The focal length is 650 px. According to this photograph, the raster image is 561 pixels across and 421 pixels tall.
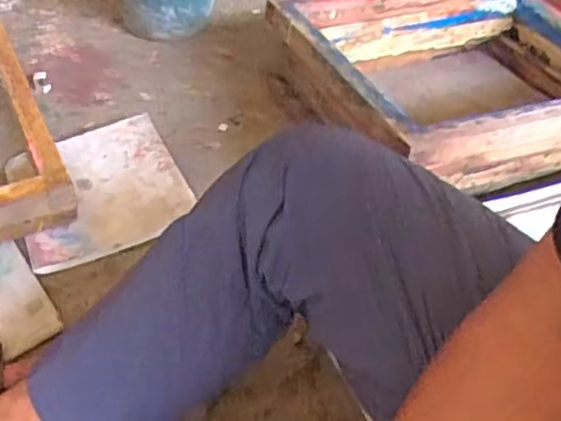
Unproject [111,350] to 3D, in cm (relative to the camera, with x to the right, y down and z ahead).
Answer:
(-14.6, 12.0, 54.1)

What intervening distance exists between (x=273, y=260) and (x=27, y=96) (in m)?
0.508

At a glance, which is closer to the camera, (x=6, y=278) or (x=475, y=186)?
(x=6, y=278)

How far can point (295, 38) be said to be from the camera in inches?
36.97

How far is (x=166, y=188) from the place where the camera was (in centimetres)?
84.4

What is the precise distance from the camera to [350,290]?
1.701 feet

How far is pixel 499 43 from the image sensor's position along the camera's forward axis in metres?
1.120

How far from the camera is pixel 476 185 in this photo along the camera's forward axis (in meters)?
0.863

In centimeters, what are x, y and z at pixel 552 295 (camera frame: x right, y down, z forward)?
(15.4, 4.9, 41.3)

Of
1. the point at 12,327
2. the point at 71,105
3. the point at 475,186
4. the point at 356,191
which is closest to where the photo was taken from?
the point at 356,191

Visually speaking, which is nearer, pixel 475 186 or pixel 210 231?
pixel 210 231

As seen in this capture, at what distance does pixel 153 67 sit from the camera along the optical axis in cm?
104.5

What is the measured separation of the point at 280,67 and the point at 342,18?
121 millimetres

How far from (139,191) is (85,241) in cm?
10.4

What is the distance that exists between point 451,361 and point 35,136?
1.863 ft

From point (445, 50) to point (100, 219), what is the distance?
0.645 m

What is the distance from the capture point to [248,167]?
0.555m

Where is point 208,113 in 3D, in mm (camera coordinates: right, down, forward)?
(-115, -151, 993)

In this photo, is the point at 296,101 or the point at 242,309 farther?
the point at 296,101

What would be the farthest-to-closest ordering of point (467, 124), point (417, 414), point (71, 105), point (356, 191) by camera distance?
point (71, 105) → point (467, 124) → point (356, 191) → point (417, 414)

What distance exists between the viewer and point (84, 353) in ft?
1.783

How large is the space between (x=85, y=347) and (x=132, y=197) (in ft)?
1.070

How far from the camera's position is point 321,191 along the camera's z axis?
0.534 m
